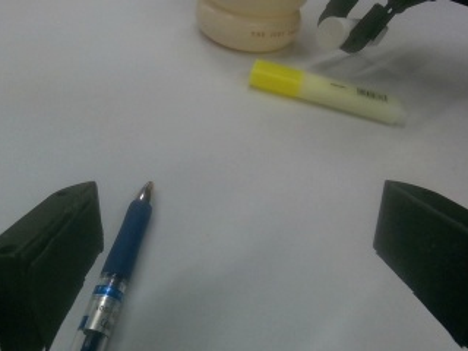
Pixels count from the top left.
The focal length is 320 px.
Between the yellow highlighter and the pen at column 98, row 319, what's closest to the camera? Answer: the pen
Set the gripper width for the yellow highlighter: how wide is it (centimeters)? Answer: 2.1 centimetres
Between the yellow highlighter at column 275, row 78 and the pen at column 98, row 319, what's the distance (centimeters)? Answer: 20.3 centimetres
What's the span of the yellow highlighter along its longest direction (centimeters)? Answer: 11.8 centimetres
